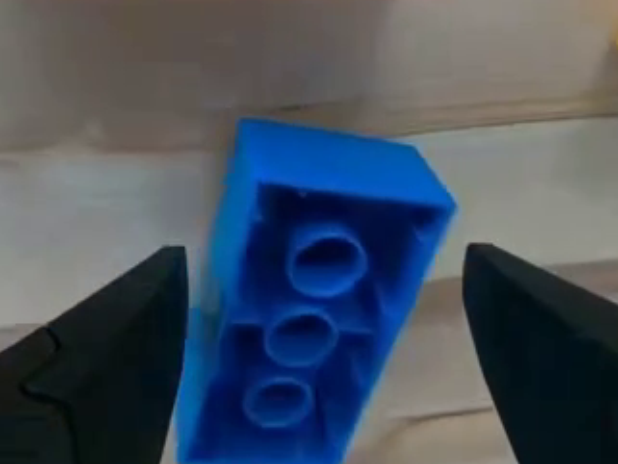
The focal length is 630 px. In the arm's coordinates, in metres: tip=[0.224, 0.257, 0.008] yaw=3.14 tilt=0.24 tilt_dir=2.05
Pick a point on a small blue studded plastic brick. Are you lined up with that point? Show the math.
Small blue studded plastic brick: pixel (310, 299)
Spot straight below the gripper: (332, 269)
Error right in the picture ~ -0.005 m
Error up in the picture ~ 0.001 m
Picture right, in the arm's axes = (cos(yaw), sin(yaw)) = (cos(3.14), sin(3.14)) = (-1.000, 0.002)
Picture up, in the arm's axes = (-sin(yaw), cos(yaw)) = (-0.002, -1.000)
Move = error right * picture right + error up * picture up = -0.005 * (-1.000, 0.002) + 0.001 * (-0.002, -1.000) = (0.005, -0.001) m
Goal = tip + move = (0.224, 0.257) + (0.005, -0.001) = (0.229, 0.256) m
Distance to move = sqrt(0.005**2 + (-0.001)**2) = 0.005 m
Lined up (within 0.02 m)? 0.005 < 0.02, so yes
